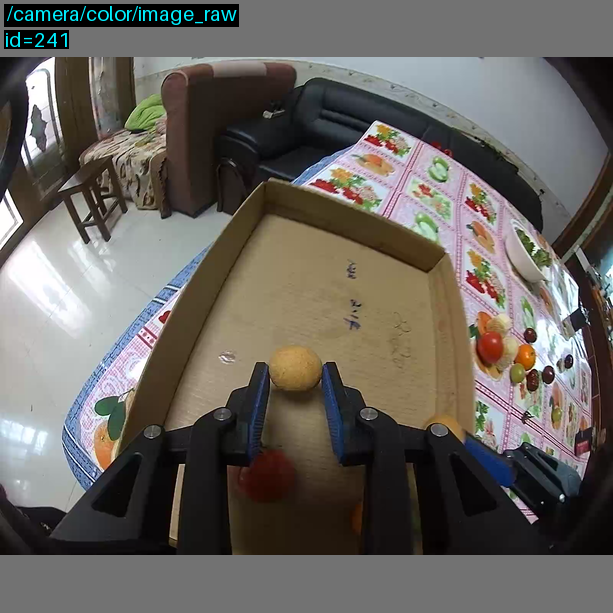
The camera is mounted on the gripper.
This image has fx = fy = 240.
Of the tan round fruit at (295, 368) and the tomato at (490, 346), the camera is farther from the tomato.
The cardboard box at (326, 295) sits 19.0 centimeters from the camera.
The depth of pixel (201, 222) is 130.7 centimeters.
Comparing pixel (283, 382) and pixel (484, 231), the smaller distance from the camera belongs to pixel (283, 382).
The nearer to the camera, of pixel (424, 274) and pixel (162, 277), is pixel (424, 274).
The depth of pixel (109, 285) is 100.7 centimeters.
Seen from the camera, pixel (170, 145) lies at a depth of 87.8 centimeters.
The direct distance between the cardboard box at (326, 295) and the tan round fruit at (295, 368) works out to 9.0 centimeters.
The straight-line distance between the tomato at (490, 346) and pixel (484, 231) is 30.4 centimeters.
